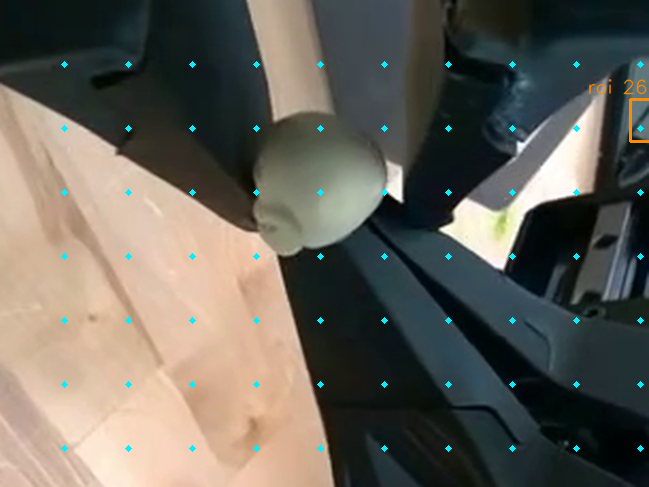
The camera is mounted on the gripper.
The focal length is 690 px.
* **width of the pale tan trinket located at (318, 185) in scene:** 1.8 centimeters
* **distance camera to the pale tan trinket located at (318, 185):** 9.1 centimeters
